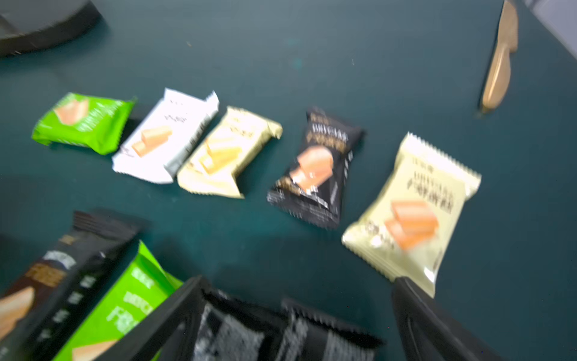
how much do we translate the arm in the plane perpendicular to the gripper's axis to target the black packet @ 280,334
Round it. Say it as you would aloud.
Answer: left: one centimetre, down: two centimetres
